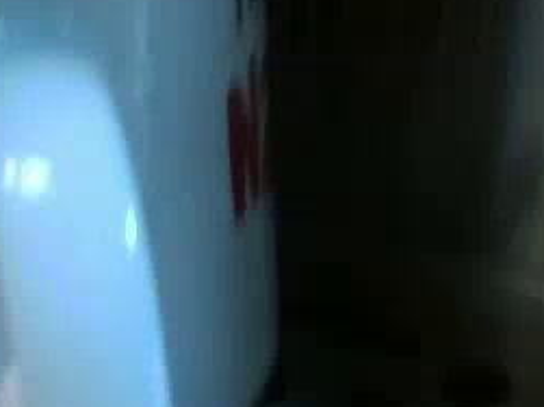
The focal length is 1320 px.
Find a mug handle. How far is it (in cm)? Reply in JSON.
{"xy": [74, 349], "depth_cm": 13.5}
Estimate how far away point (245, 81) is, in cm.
18.6
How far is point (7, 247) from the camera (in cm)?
13.7
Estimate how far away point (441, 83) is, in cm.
21.8
